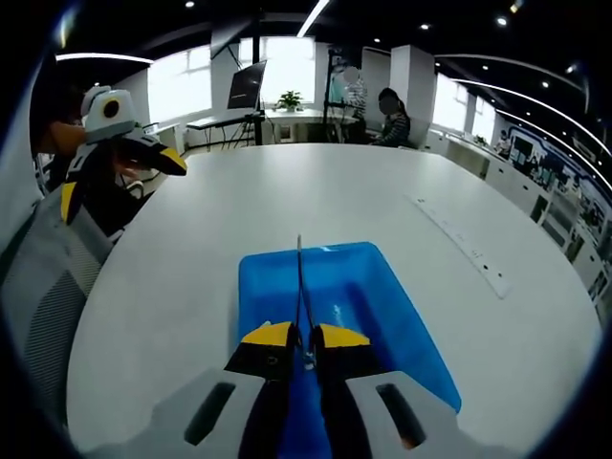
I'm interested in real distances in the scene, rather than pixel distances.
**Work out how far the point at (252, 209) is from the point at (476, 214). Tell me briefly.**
Close to 48.9 centimeters.

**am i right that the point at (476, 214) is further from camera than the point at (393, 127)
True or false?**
false

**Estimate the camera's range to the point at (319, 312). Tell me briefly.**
17.8 centimeters.

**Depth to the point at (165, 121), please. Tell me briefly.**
It's roughly 319.1 centimeters from the lens.

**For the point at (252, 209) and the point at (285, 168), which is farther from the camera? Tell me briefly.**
The point at (285, 168) is the more distant one.

